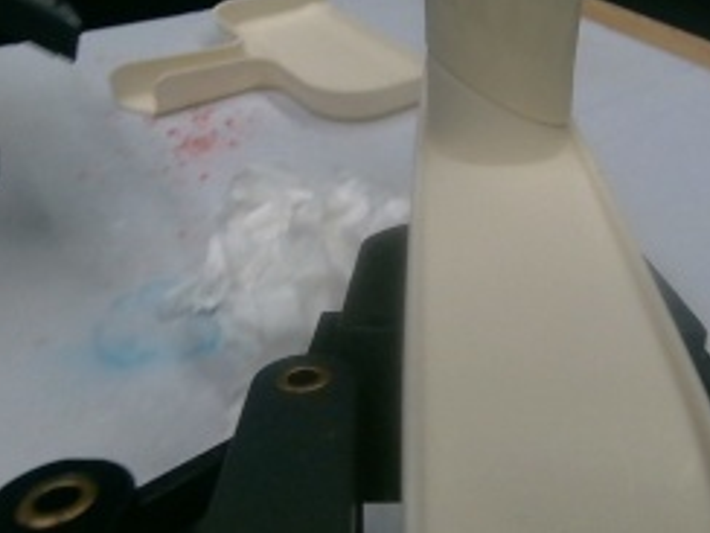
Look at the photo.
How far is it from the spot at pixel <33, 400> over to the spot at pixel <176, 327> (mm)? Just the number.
50
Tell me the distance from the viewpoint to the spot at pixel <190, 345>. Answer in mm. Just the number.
239
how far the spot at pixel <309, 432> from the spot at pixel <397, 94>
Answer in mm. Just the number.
313
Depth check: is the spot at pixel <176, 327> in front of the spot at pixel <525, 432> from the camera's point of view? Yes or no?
No.
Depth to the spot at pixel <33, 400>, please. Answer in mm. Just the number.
223
